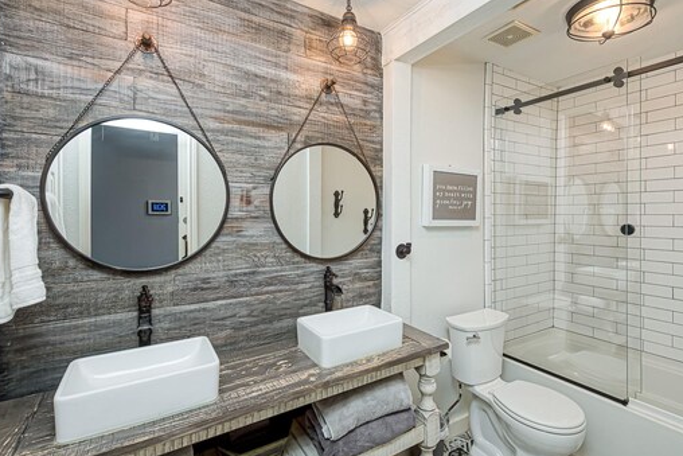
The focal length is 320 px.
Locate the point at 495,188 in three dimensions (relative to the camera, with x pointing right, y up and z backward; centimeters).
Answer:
(112, 28, -222)

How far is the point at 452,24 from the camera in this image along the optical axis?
4.50 ft

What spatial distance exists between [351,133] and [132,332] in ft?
4.25

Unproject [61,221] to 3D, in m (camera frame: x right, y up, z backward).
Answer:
(-0.95, 0.03, -1.23)

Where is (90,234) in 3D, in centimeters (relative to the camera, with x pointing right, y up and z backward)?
(-88, -2, -127)

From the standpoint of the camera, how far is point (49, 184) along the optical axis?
3.97 feet

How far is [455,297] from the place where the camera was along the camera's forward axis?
208 centimetres

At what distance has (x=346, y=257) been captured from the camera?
175cm

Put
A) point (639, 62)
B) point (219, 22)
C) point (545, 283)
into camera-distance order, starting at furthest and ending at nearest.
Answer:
point (545, 283) > point (639, 62) > point (219, 22)

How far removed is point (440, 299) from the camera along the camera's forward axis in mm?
2026

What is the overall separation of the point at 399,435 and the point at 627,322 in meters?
1.83

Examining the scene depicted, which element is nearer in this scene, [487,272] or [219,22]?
[219,22]

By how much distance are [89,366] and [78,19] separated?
3.89 feet

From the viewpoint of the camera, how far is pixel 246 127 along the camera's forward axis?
148cm

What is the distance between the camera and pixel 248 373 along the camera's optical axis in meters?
1.24

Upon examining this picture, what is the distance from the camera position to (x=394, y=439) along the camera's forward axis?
4.31 feet

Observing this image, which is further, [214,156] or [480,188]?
[480,188]

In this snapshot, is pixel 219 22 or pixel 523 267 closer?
pixel 219 22

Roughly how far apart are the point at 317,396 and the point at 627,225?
2.23 meters

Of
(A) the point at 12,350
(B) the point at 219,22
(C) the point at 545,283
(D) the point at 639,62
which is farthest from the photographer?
(C) the point at 545,283

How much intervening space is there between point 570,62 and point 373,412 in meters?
2.47

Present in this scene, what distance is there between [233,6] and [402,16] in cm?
82

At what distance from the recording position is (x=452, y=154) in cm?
204
